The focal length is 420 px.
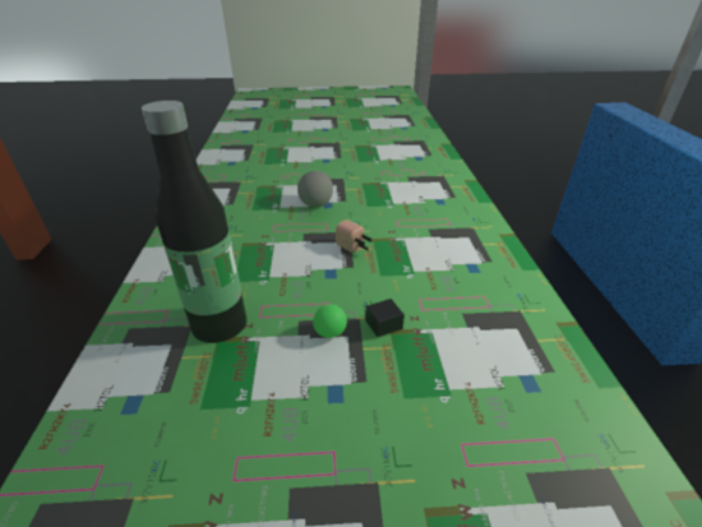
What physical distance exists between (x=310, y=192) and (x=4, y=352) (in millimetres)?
1410

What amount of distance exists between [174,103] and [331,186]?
0.340 m

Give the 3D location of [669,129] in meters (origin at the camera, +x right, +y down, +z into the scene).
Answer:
(1.060, -0.446, 1.410)

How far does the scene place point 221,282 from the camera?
15.83 inches

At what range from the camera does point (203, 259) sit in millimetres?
379

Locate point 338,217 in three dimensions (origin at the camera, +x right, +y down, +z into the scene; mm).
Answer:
(-18, -71, 651)

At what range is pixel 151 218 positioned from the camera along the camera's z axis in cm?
214.1

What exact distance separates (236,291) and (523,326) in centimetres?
30.9

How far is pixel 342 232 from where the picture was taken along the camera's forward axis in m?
0.559

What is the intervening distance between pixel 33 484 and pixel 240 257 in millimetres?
318

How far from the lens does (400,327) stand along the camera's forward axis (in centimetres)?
44.9

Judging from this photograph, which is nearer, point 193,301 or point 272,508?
point 272,508

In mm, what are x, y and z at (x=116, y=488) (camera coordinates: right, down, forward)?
(-178, 171, 317)

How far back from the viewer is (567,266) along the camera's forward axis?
1.804m

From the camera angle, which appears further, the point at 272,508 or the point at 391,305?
the point at 391,305

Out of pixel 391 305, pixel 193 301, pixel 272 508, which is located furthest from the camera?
pixel 391 305

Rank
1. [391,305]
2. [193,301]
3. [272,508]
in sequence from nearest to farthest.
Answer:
[272,508] → [193,301] → [391,305]

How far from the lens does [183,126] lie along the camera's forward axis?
1.088ft

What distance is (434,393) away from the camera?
0.386m

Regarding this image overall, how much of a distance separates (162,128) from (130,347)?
23.6 cm

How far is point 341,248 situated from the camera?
0.582 metres

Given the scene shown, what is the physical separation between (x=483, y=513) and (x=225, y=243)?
305mm
